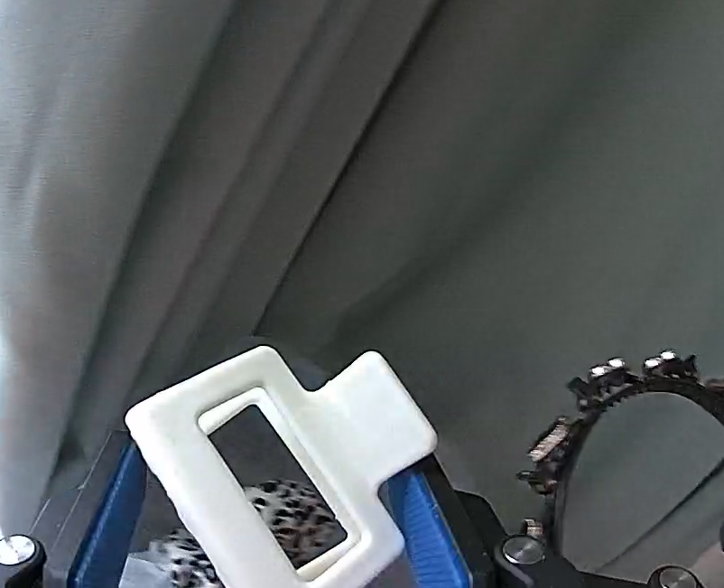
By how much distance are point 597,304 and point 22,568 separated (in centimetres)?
46.8

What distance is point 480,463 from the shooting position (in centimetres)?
52.5

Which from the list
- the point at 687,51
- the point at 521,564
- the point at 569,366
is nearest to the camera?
the point at 521,564

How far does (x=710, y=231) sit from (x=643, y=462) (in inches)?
8.74

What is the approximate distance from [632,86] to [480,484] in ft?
1.29

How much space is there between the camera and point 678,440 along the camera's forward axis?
0.46 metres

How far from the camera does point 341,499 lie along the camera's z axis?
106 mm

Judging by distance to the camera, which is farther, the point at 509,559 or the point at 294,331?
the point at 294,331

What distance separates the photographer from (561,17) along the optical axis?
1.242ft

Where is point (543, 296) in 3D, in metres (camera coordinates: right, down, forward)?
(0.157, 0.002, 0.460)

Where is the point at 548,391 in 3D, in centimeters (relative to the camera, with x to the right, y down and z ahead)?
(17.4, 8.8, 48.6)

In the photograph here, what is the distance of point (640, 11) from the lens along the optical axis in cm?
36.2

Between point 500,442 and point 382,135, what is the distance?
0.30 metres

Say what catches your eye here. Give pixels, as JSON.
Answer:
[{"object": "grey-green curtain", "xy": [446, 43]}]

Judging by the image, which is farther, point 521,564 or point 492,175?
point 492,175

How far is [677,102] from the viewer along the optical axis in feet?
1.25

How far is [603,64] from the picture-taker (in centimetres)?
38.5

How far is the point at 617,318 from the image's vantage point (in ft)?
1.49
